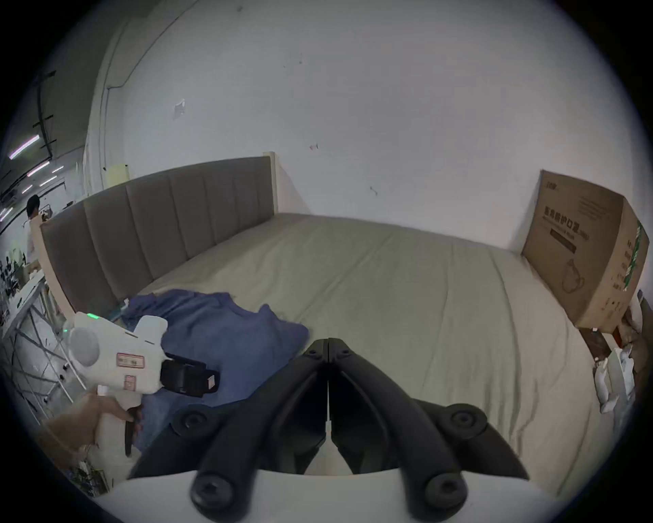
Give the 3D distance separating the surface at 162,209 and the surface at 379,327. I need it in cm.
roughly 75.1 cm

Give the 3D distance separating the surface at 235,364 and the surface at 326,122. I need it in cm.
roughly 105.8 cm

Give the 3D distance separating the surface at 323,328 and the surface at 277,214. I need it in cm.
roughly 92.6 cm

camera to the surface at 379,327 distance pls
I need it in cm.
I'd say 37.0 cm.

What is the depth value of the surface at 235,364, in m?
Somewhere near 0.285 m.

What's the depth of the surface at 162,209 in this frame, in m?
It's roughly 0.492 m from the lens.

